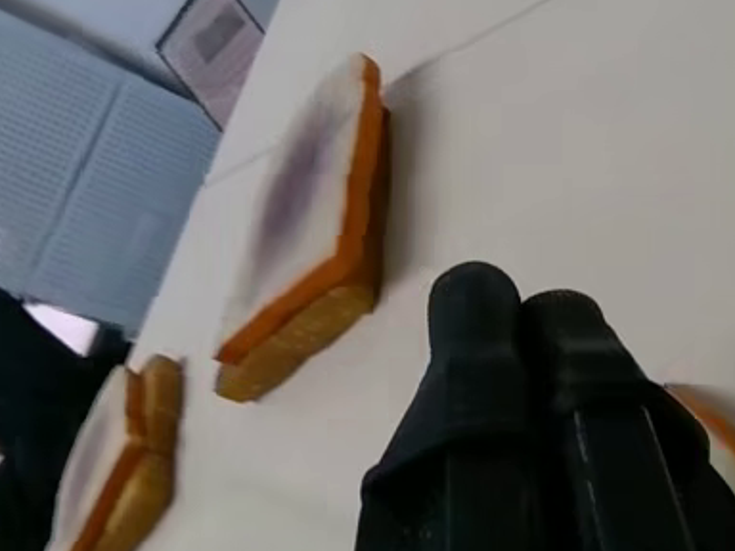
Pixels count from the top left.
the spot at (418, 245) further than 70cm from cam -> Nope.
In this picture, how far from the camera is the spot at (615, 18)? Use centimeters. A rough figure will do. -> Roughly 23cm.
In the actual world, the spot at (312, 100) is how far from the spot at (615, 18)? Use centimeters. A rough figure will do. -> Roughly 18cm.
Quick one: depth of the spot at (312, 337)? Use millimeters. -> Roughly 325mm.
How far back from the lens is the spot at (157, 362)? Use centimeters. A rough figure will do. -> Roughly 54cm.
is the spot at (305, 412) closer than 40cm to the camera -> Yep.
